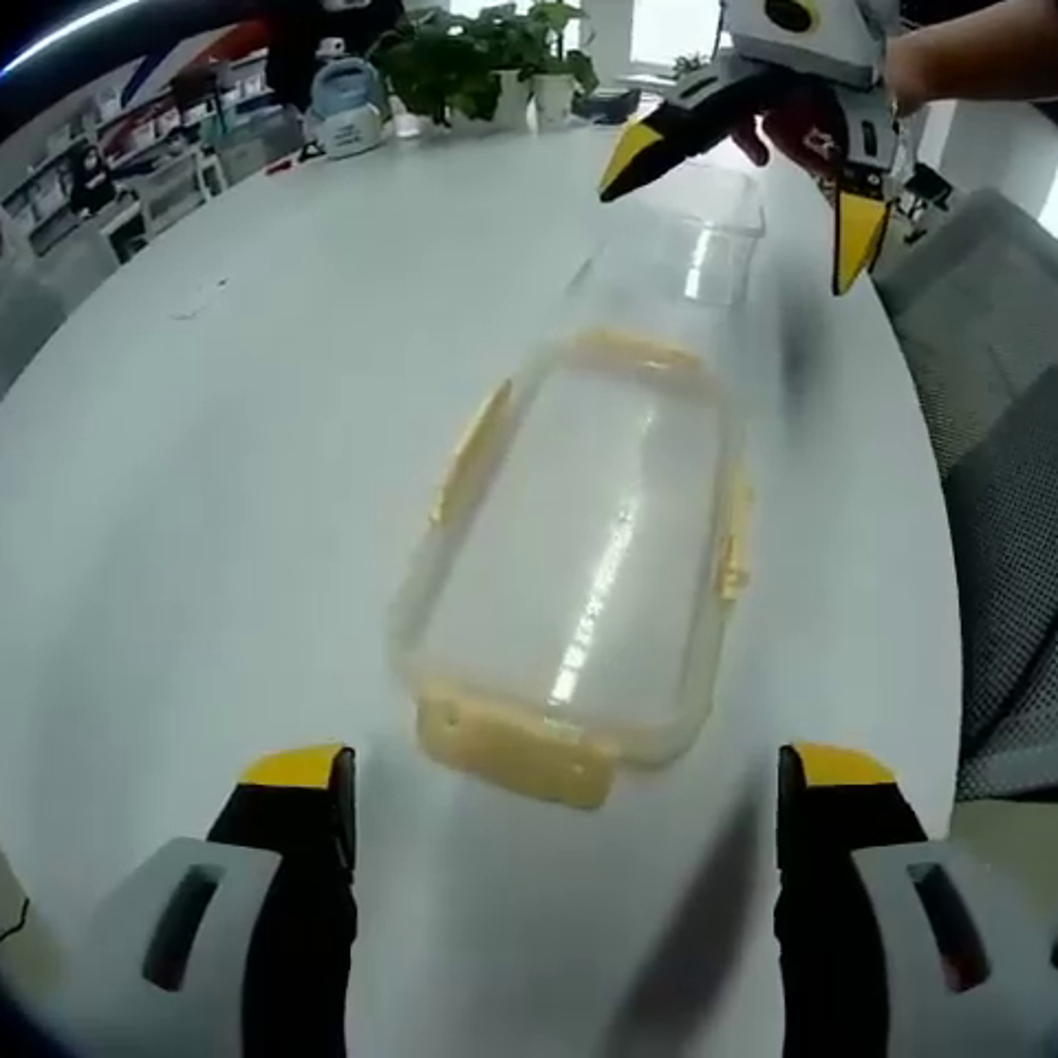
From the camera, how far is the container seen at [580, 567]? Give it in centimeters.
17.1 cm
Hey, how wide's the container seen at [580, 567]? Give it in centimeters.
11.7 cm
